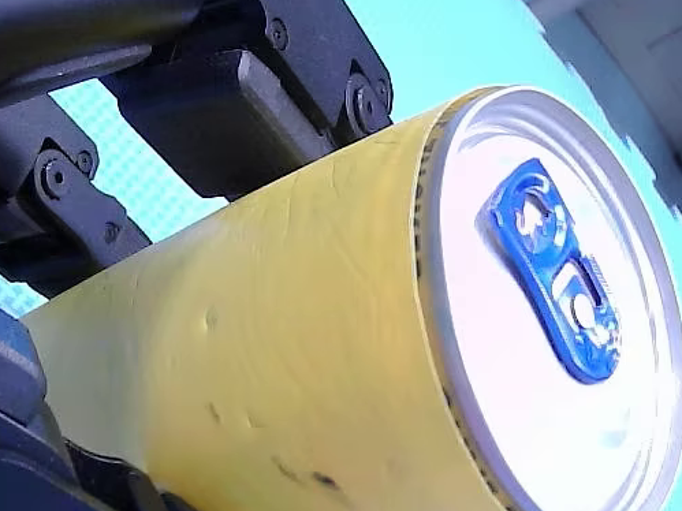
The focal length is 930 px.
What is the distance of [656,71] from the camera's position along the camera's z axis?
2.28m

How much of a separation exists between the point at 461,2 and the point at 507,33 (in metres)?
0.04

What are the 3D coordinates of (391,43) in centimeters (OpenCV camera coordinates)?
(2.2, -9.0, 38.1)

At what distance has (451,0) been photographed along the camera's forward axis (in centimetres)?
43.5

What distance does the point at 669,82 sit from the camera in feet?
7.49

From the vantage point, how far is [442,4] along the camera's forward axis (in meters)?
0.42

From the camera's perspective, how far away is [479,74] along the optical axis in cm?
41.9

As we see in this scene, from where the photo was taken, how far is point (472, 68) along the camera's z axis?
41.7 cm

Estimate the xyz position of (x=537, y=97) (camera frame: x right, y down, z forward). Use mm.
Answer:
(25, -20, 111)

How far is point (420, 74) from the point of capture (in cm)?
38.7

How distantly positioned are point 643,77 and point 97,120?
89.12 inches

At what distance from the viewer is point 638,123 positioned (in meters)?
2.26

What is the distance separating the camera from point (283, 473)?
4.12 inches

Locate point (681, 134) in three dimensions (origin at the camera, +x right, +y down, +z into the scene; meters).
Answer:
(0.940, -0.345, 2.355)
